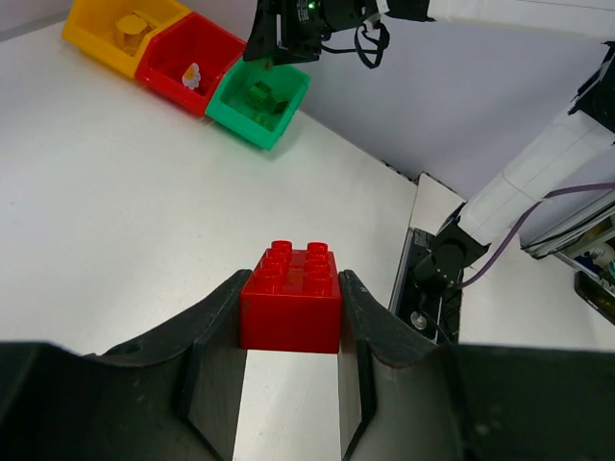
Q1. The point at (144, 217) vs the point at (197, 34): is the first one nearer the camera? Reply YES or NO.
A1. YES

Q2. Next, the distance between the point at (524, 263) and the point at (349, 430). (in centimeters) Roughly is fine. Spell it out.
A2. Eighty-three centimetres

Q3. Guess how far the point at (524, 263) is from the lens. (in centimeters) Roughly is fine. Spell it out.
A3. Seventy-eight centimetres

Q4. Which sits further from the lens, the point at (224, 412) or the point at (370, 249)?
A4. The point at (370, 249)

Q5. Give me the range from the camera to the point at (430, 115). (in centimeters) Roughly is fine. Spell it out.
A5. Seventy-four centimetres

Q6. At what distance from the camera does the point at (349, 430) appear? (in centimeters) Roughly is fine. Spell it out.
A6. Nine centimetres

